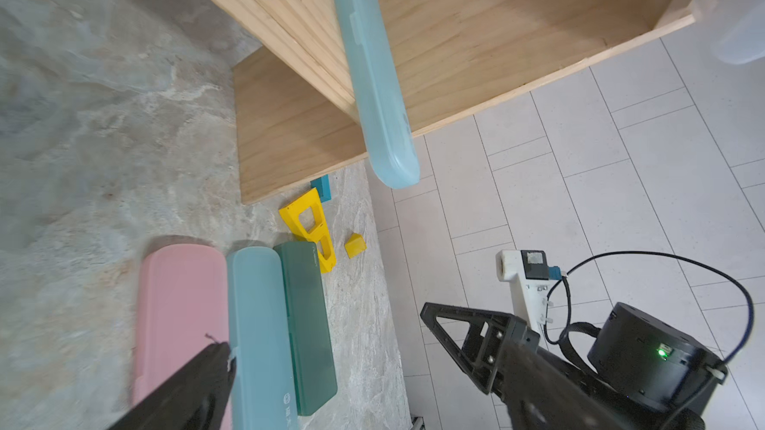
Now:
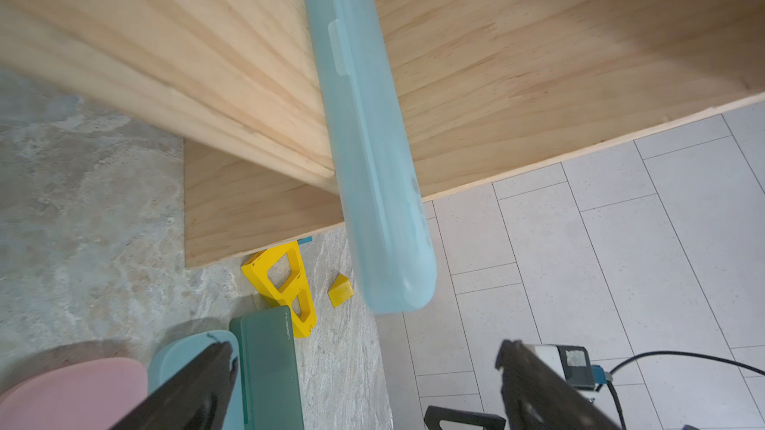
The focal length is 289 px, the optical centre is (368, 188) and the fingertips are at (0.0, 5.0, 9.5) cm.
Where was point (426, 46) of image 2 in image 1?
[415, 29]
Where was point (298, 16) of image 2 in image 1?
[332, 11]
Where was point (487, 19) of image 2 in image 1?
[455, 9]
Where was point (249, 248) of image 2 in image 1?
[290, 182]
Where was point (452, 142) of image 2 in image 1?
[432, 94]
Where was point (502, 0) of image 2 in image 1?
out of view
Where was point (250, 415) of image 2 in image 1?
[291, 311]
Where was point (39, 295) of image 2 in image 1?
[161, 201]
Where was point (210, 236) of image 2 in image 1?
[260, 178]
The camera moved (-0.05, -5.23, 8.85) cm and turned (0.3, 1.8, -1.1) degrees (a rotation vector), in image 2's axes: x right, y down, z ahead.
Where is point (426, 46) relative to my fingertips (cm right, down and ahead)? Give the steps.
Same point in image 1: (415, 29)
Lens distortion: small, but non-square pixels can throw off triangulation
Estimated depth ≈ 20.5 cm
Right of the camera ≈ 4.2 cm
Down from the camera ≈ -9.5 cm
From the fingertips = (right, down, depth) − fingertips = (4.2, -9.5, 20.5) − (0.0, 5.0, 9.5) = (4.2, -14.5, 11.0) cm
If I closed now, would that point be between the fingertips? no
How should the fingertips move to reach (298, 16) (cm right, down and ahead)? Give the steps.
Same point in image 1: (332, 11)
Lens distortion: small
Without the rotation = (332, 11) rotated by (-0.3, -1.8, 1.1) degrees = (326, 12)
Parallax in x = 326 − 298 = 28 px
Pixels from centre = 326 − 368 = -42 px
Depth = (focal length × move right − pixels from centre × move ahead) / parallax = (289 × (-0.05) − (-42) × 8.85) / 28 = (-14.45 − (-371.7)) / 28 = 357.25 / 28 = 12.8 cm
Right of the camera ≈ -3.1 cm
Down from the camera ≈ -7.1 cm
From the fingertips = (right, down, depth) − fingertips = (-3.1, -7.1, 12.8) − (0.0, 5.0, 9.5) = (-3.1, -12.1, 3.3) cm
If I closed now, would that point be between the fingertips? no
